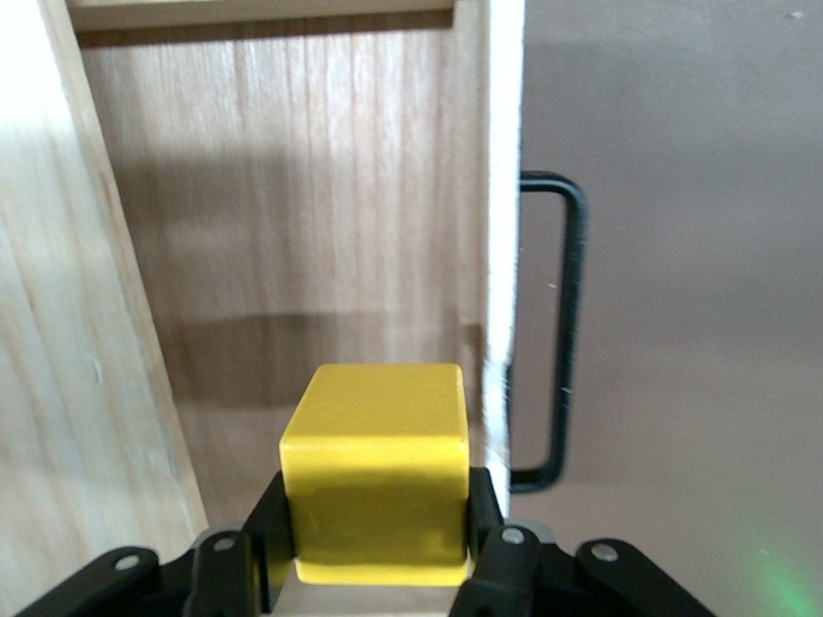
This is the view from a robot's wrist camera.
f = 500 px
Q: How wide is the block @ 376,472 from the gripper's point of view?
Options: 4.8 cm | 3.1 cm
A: 4.8 cm
